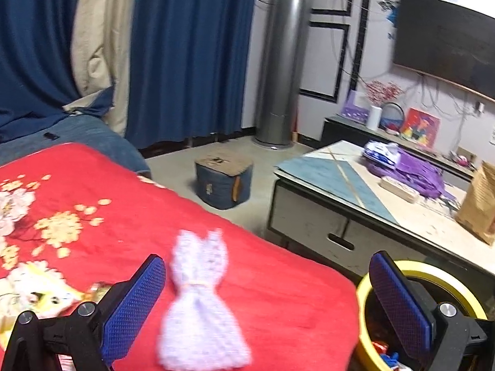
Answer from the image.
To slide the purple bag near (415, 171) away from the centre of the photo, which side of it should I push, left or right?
left

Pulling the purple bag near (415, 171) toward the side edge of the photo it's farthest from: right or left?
left

